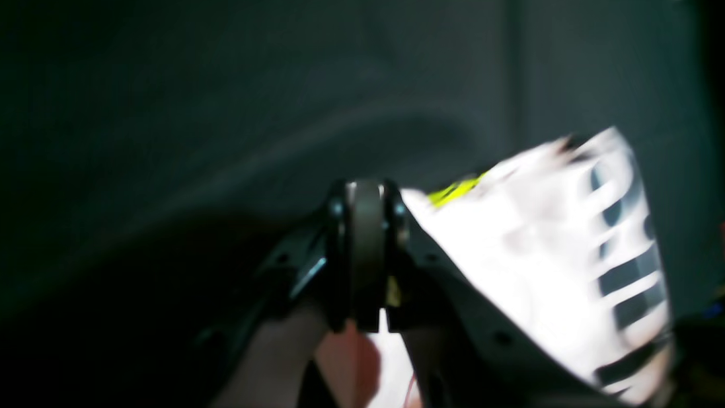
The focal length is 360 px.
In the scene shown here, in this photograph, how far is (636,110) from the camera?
34.5 cm

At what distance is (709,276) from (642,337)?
299 millimetres

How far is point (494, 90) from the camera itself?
0.773 ft

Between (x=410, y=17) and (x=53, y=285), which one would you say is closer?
(x=53, y=285)

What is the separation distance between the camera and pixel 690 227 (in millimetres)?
398

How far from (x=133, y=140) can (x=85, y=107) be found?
0.02 m

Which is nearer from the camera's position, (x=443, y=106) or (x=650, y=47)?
(x=443, y=106)

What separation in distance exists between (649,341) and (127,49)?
1.073 feet

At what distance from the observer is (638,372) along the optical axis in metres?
0.22

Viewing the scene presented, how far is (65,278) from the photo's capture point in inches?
4.55

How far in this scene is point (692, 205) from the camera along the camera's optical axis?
16.04 inches

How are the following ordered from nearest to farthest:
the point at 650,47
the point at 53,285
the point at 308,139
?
the point at 53,285 < the point at 308,139 < the point at 650,47

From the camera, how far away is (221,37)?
153 mm

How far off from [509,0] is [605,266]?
0.19 m

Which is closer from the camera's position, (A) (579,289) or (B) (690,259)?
(A) (579,289)

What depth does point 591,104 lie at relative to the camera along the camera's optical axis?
300 millimetres

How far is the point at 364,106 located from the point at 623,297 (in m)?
0.20

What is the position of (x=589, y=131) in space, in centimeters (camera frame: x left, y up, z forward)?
(-18.4, 5.8, 29.3)

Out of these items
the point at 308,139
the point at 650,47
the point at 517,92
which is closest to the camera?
the point at 308,139

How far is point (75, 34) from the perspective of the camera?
12.7 centimetres

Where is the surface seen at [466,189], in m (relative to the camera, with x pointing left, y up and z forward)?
(-0.058, 0.008, 0.204)

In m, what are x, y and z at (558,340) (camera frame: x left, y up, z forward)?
(-0.113, -0.079, 0.203)

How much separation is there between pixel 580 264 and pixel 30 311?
0.836 ft
